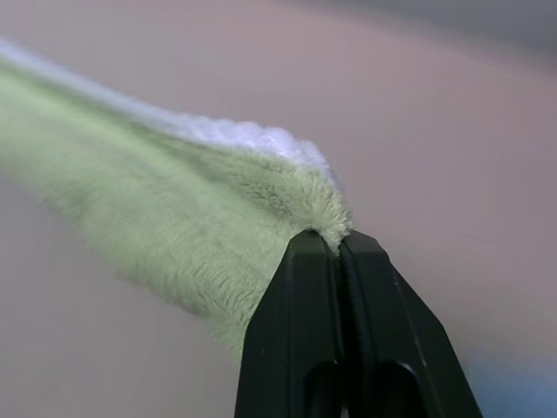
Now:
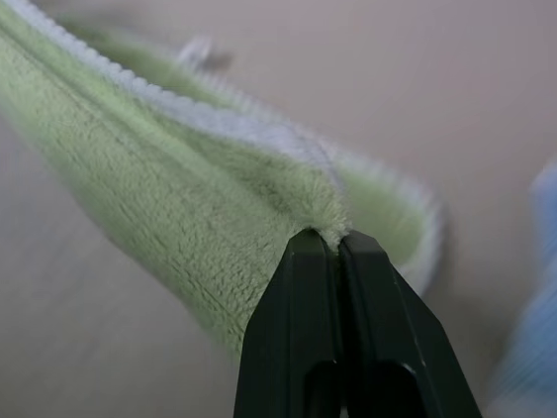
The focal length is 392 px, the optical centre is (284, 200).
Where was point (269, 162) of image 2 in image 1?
moved
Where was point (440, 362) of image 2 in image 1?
on the gripper
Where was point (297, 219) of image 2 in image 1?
moved
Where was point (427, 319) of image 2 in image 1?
on the gripper
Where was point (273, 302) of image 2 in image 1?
on the gripper
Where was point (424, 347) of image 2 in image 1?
on the gripper
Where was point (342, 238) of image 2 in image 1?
on the gripper
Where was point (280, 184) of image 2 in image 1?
moved
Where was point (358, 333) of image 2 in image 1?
on the gripper
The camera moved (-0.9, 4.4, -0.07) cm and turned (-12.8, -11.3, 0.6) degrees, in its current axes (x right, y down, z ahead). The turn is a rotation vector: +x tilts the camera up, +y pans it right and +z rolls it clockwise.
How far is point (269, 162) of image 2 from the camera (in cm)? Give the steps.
Same point in image 1: it moved, so can't triangulate
Estimated depth: about 10.3 cm
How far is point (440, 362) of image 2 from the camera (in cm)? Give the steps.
Same point in image 1: it moves with the camera, so can't triangulate
Estimated depth: about 5.9 cm
